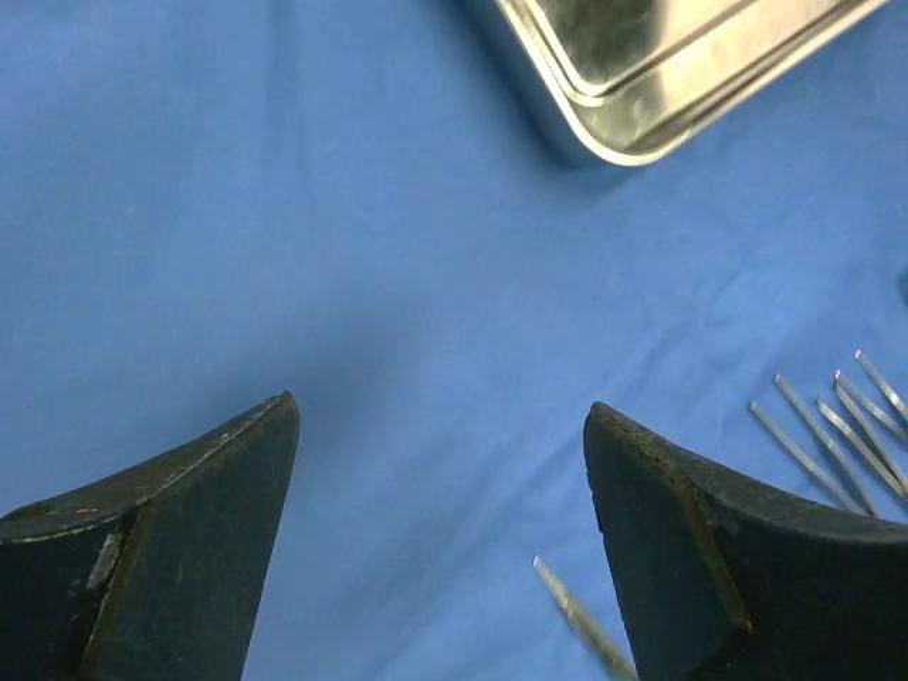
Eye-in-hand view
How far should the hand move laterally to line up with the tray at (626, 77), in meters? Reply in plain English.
In the left-right direction, the tray at (626, 77) is displaced from the claw by 0.086 meters to the right.
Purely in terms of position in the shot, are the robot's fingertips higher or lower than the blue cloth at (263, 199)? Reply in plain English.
The robot's fingertips are lower in the shot.
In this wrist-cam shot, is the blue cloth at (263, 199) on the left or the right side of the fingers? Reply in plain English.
To reach the blue cloth at (263, 199), the hand has to go left.
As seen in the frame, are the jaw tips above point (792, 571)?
Yes.
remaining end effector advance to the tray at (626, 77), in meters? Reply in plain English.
Only counting the approach direction, the tray at (626, 77) is forward of the fingertip plane by 0.180 meters.
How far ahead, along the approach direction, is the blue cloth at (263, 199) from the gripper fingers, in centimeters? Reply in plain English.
The approach depth from the fingertips to the blue cloth at (263, 199) is about 11.2 centimeters.
